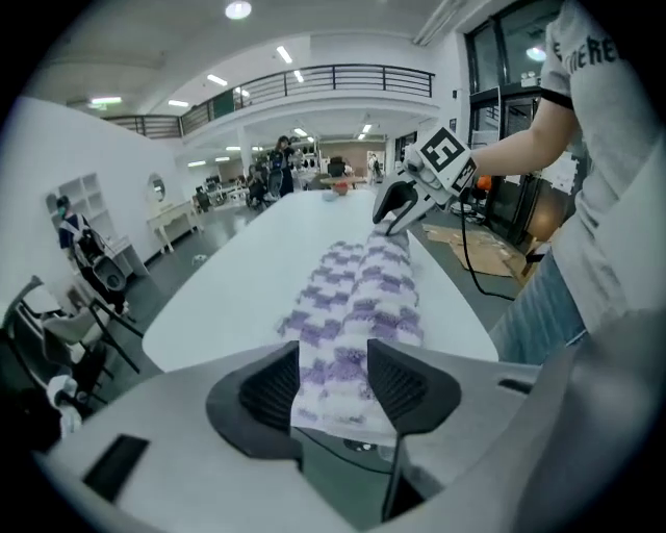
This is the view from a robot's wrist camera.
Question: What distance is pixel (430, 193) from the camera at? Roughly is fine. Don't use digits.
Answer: ten inches

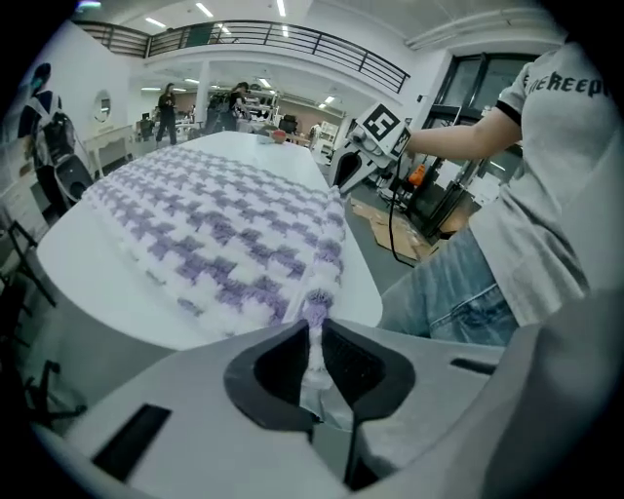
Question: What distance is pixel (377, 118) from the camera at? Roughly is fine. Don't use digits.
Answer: seven inches

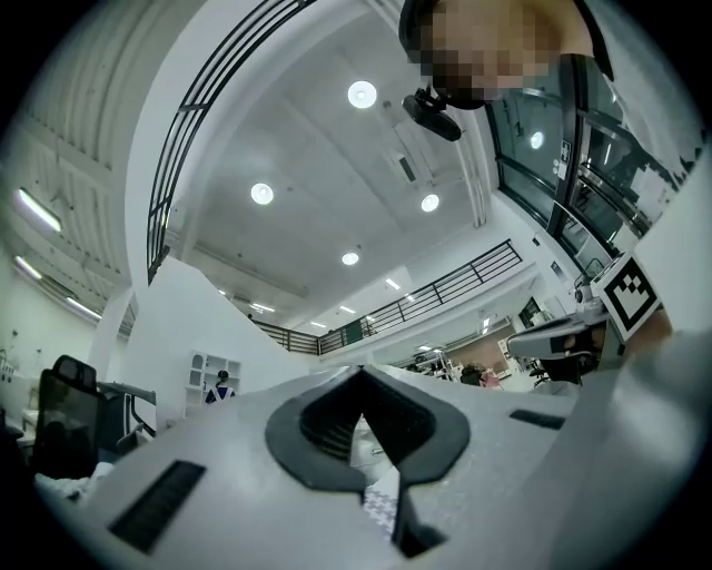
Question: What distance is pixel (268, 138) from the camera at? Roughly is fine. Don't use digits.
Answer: one hundred twelve inches

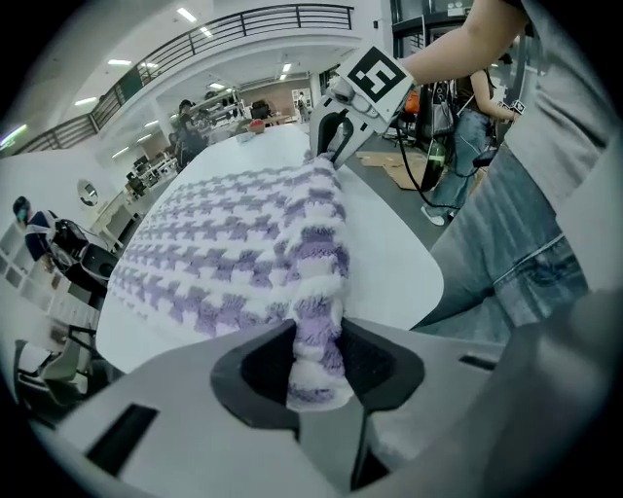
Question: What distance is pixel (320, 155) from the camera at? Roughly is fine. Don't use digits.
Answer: nine inches

